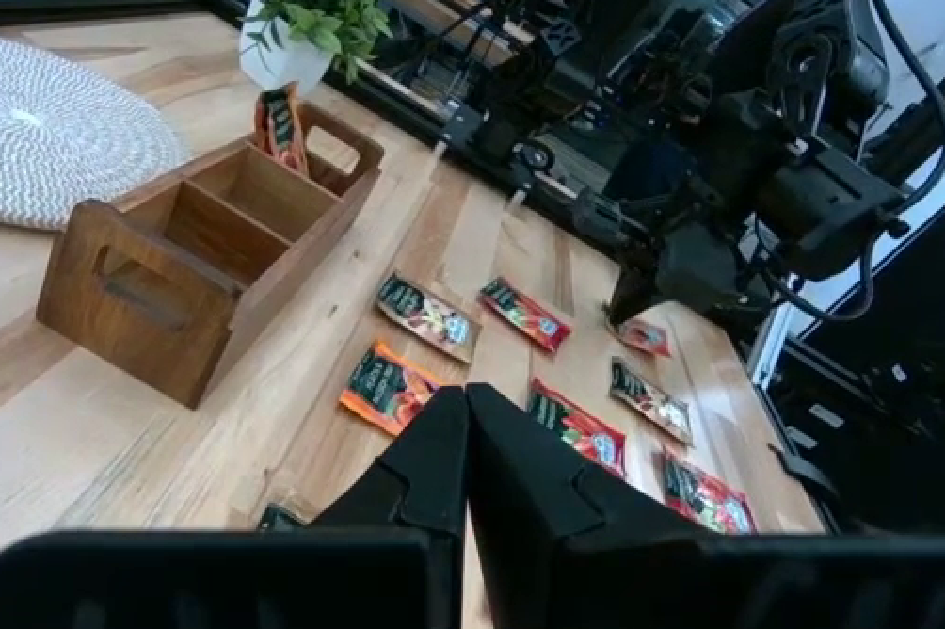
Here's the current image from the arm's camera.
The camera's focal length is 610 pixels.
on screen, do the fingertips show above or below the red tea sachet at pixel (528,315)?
Below.

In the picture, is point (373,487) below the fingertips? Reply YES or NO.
YES.

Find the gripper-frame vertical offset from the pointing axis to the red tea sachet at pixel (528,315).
Down: 12.0cm.

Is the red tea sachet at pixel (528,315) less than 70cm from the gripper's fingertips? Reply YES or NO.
YES.

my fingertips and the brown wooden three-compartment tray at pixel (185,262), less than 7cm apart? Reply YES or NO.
NO.

